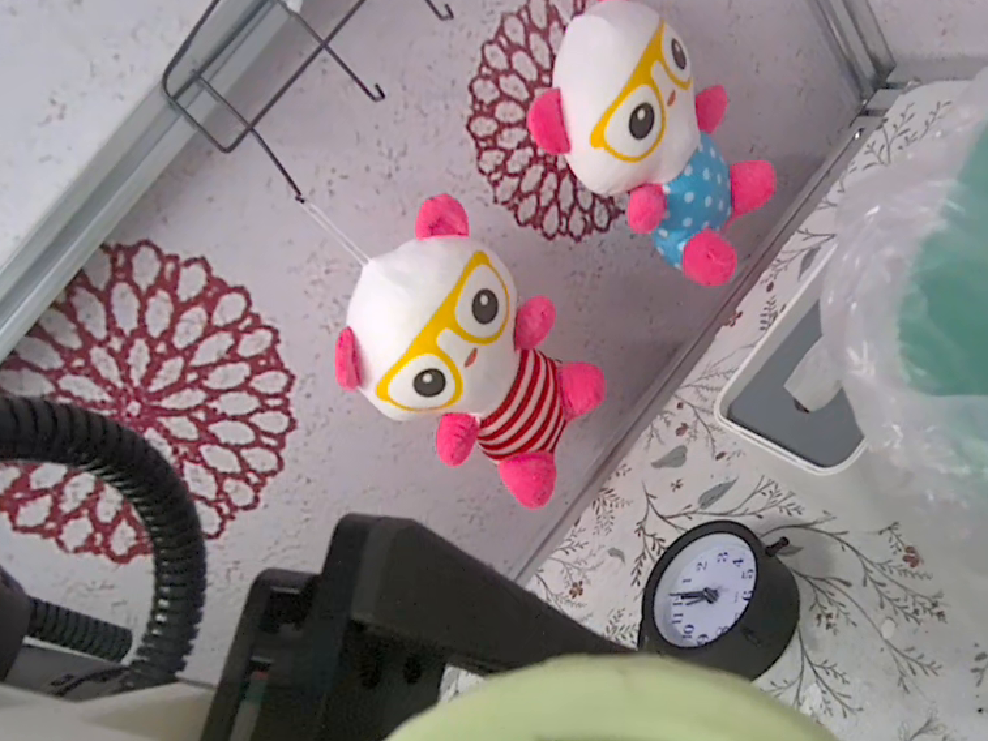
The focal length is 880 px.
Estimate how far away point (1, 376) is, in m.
0.551
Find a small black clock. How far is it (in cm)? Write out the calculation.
Position in the image: (717, 594)
Edge pixels: (652, 576), (800, 615)
Apparent size = √((800 − 652)² + (615 − 576)²) = 153 px
True size ≈ 9.3 cm
Distance = focal length × true size ÷ apparent size = 880 × 9.3 ÷ 153 = 53.5 cm
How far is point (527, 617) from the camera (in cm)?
16.8
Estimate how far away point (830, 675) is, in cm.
47.8
